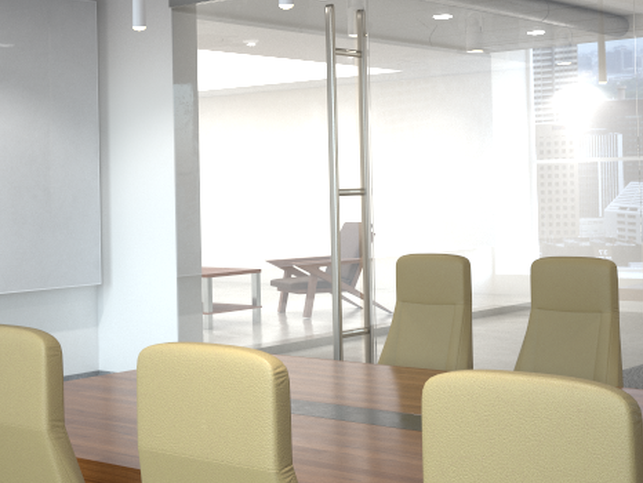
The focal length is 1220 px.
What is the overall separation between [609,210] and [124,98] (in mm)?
4517

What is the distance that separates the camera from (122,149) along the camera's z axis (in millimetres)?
10540

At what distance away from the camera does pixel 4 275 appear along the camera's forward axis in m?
9.72

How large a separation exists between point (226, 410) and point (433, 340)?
379 centimetres

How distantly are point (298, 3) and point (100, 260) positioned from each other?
2.94m

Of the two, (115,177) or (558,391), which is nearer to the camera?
(558,391)

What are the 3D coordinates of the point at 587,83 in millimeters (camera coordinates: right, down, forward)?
(1682, -1008, 7868)

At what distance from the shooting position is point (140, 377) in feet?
9.74

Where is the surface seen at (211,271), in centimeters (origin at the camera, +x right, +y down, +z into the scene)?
(-89, 24, 991)

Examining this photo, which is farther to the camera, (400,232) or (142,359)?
(400,232)

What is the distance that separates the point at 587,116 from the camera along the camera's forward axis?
7885mm

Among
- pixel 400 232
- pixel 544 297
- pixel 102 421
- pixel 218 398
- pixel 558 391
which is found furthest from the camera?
pixel 400 232

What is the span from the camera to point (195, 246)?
32.8ft

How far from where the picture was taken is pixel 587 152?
25.9ft

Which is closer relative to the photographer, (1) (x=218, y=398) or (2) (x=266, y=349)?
(1) (x=218, y=398)

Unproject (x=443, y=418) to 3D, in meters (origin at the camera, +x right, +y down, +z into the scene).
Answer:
(0.24, 0.34, 2.45)

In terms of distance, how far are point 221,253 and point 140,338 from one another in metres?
1.24

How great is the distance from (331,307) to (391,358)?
2.59 meters

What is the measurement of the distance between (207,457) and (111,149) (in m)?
8.05

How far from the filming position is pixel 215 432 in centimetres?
282

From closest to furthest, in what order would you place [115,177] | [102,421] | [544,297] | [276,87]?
[102,421] → [544,297] → [276,87] → [115,177]

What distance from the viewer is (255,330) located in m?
9.66

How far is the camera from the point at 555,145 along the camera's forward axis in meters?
8.03
